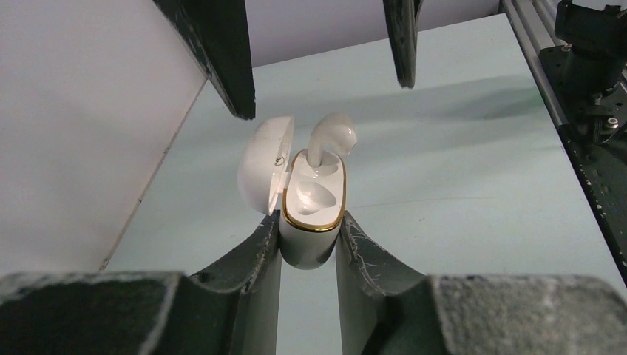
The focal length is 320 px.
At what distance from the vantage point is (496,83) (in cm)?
51.8

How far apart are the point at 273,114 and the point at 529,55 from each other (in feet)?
1.542

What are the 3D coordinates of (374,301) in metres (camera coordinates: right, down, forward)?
(0.009, 0.020, 0.051)

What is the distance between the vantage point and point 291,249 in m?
0.116

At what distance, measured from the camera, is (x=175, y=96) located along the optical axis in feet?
2.526

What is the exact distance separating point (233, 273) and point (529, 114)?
1.708 feet

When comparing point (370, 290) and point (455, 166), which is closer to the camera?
point (370, 290)

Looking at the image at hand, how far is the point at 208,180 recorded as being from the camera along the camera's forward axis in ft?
1.964

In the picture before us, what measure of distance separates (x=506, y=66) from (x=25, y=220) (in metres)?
0.795

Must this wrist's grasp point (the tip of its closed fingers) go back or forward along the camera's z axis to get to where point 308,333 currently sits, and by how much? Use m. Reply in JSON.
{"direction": "forward", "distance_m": 0.221}

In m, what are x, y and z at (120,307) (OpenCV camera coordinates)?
(-0.020, 0.013, 0.032)

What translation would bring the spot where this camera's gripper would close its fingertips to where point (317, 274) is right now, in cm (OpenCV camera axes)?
(0.4, 10.6, 26.3)

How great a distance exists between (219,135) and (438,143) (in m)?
0.439

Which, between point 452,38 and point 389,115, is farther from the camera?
point 452,38

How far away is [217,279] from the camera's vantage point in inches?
2.85

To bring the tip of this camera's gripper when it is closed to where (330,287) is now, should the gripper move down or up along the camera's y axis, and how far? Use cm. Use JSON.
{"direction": "down", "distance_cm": 11.7}

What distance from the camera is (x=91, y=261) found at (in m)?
0.546

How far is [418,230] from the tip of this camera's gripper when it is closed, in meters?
0.293

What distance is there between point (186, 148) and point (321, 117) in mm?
305

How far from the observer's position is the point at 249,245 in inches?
3.98

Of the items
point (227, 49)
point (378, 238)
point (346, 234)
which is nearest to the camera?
point (346, 234)

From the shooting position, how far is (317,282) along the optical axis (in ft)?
1.329

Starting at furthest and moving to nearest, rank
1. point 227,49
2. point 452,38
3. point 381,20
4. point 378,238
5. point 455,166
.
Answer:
point 381,20 > point 452,38 > point 455,166 > point 378,238 > point 227,49

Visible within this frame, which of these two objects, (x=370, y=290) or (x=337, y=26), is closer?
(x=370, y=290)

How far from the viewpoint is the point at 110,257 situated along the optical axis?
57.0cm

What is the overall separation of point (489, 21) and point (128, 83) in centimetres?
73.9

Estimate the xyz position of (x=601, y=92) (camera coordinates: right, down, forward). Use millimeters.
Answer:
(382, -114, 422)
